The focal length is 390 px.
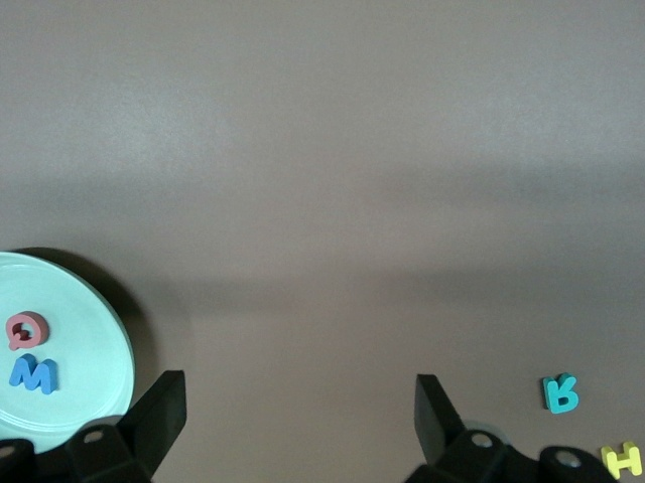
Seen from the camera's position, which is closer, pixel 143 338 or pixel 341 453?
pixel 143 338

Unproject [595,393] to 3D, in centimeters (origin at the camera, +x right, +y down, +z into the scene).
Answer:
(24.8, 13.7, 35.7)

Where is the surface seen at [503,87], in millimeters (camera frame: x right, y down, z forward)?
(138, -123, 301)

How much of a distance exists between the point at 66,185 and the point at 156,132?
3.60 inches

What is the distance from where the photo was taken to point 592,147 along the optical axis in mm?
309

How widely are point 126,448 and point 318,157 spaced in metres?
0.252

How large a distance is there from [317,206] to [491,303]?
173 mm

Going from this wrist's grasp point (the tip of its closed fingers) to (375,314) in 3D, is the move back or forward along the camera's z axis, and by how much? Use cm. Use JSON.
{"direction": "forward", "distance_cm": 17.8}

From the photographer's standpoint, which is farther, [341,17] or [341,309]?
[341,309]

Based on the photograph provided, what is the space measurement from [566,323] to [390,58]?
27.2 cm

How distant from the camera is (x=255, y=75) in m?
0.302

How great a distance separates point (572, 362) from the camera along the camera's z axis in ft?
1.150

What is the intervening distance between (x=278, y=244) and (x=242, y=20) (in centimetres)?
17.5

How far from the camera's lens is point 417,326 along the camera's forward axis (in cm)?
34.5

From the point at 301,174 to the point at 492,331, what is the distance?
216 mm

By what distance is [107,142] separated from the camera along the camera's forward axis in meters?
0.315

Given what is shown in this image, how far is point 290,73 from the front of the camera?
302 millimetres

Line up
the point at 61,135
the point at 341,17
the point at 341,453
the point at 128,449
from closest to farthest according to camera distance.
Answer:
the point at 128,449
the point at 341,17
the point at 61,135
the point at 341,453

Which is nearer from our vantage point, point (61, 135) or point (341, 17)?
point (341, 17)

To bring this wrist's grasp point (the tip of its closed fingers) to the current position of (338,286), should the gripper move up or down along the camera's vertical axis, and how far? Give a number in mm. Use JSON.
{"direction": "up", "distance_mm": 27}

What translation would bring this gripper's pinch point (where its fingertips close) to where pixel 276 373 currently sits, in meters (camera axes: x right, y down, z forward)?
(-0.034, 0.055, 0.192)

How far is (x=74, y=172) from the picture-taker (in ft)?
1.053

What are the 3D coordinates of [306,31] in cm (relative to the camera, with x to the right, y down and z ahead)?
(-1.4, -16.3, 29.5)

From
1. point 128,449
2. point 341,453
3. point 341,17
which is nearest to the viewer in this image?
point 128,449

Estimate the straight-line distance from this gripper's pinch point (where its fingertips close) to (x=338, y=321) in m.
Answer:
0.182

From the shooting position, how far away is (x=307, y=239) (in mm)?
330

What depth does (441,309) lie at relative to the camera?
34.1 cm
